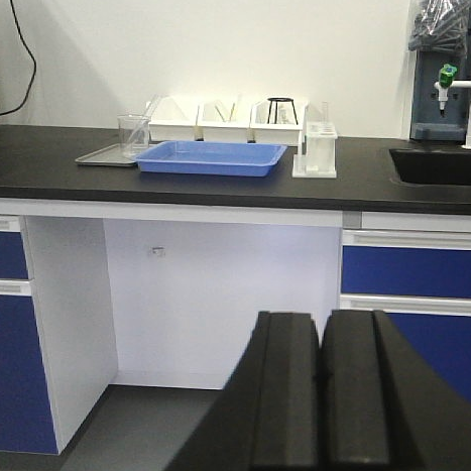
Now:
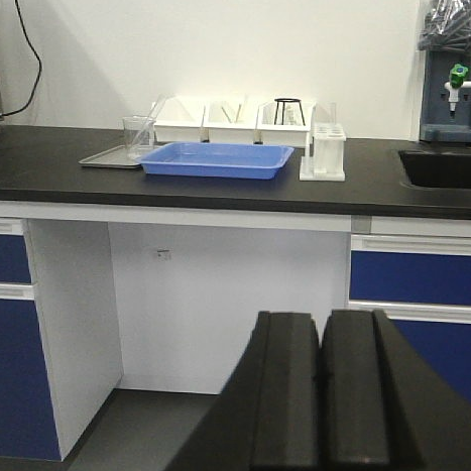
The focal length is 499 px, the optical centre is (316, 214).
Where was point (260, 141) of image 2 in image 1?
[254, 140]
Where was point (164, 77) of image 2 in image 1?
[158, 76]
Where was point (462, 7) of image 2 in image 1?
[451, 8]
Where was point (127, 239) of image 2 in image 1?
[122, 237]
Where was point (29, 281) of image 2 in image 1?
[26, 278]
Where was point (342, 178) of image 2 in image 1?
[333, 175]
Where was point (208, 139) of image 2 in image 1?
[202, 138]
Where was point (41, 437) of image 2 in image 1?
[39, 431]
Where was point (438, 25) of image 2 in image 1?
[428, 26]
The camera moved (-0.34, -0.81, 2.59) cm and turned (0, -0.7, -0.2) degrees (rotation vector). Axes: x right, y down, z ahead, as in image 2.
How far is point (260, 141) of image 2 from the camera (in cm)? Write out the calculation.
Match in image 1: (254, 140)
Lens distortion: small
With the camera's turn undone = (254, 140) rotated by (0, 0.7, 0.2) degrees = (260, 140)
Shift in y = 140 - 141 = -1 px, too small to triangulate
Depth by eye: about 147.1 cm
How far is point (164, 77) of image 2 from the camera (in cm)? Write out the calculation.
Match in image 1: (158, 76)
Lens distortion: small
With the camera's turn undone = (158, 76) rotated by (0, 0.7, 0.2) degrees = (165, 76)
Shift in x = 165 - 164 = 1 px, too small to triangulate
Depth by eye: about 162.1 cm
